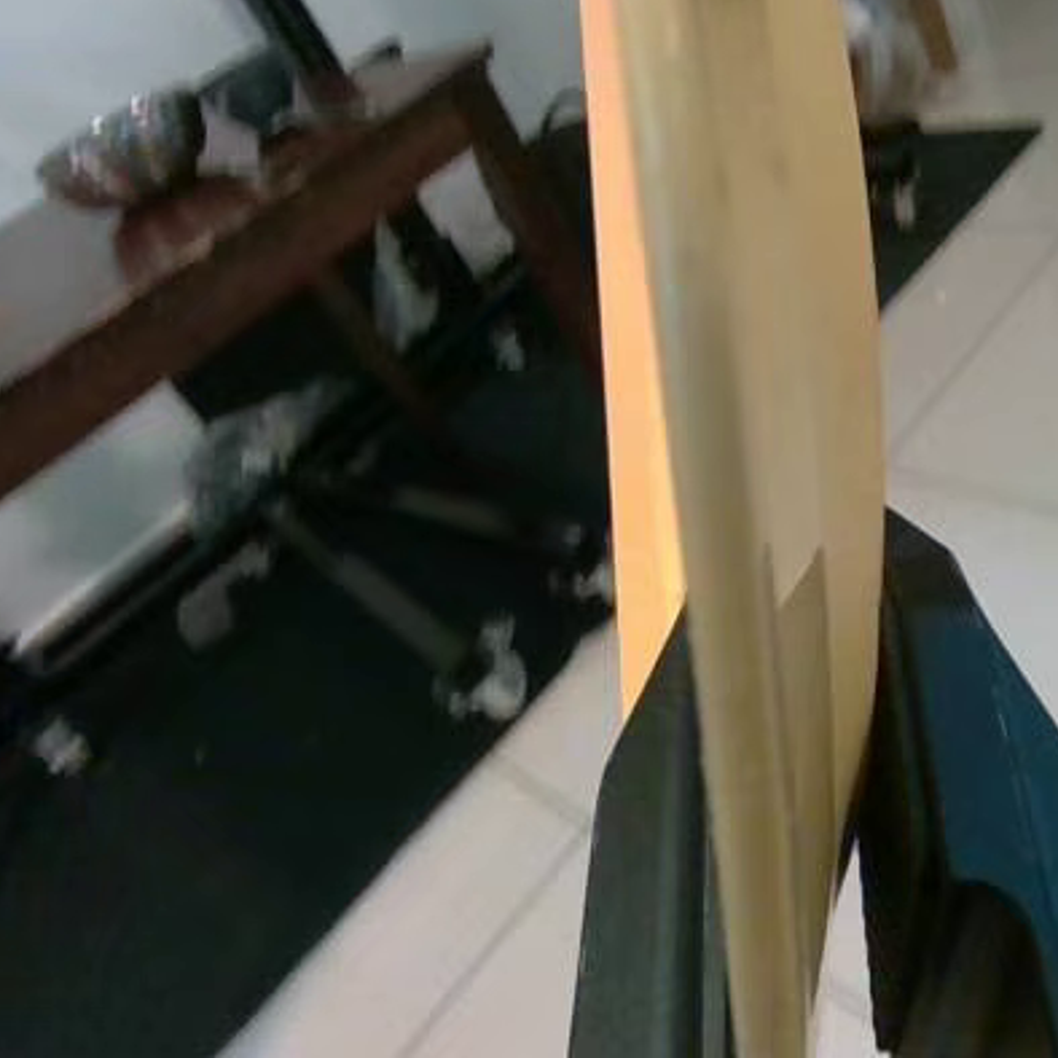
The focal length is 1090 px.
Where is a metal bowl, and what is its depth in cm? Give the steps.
Pixel: (135, 151)
Edge pixels: (51, 194), (202, 118)
Size in pixels = sqrt((202 - 51)**2 + (194 - 118)**2) = 169 px
Actual size ~ 14.3 cm
Depth = focal length * actual size / size in pixels = 1090 * 14.3 / 169 = 92.2 cm
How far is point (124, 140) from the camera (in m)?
0.927
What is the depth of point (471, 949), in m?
0.952
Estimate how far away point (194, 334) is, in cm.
80.1
